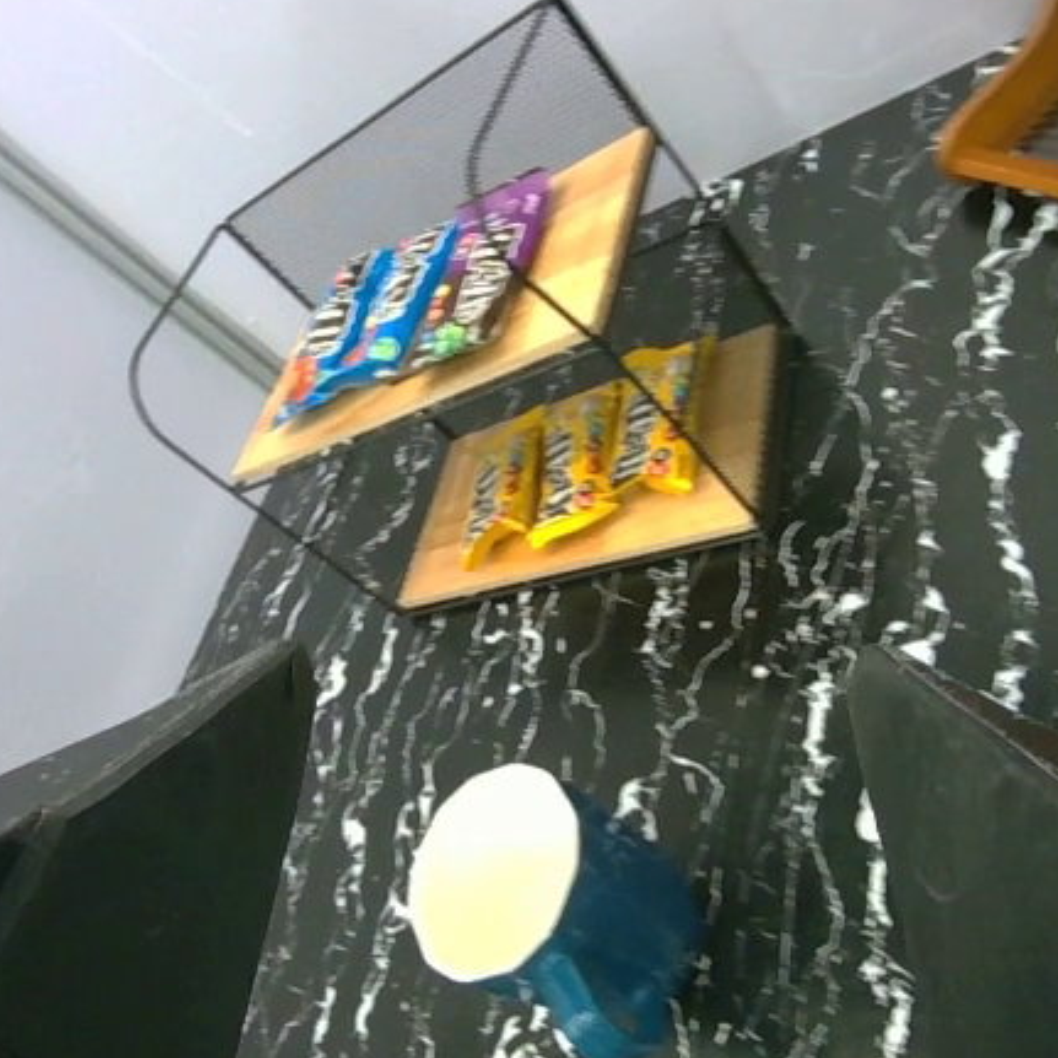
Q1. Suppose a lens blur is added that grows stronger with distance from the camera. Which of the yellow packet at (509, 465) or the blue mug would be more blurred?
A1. The yellow packet

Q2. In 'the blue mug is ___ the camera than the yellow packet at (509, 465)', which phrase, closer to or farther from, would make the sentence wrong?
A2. Farther from

